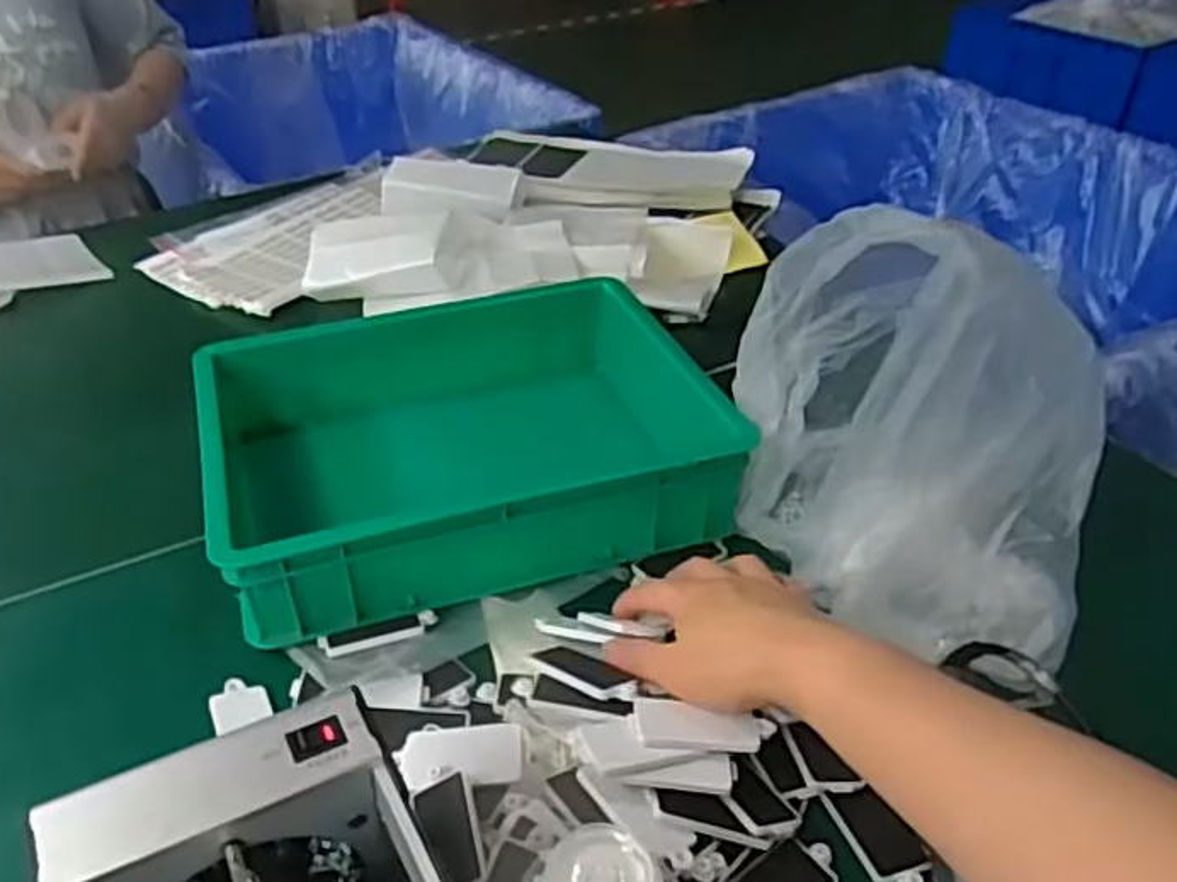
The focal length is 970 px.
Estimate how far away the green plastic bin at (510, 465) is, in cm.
69.7
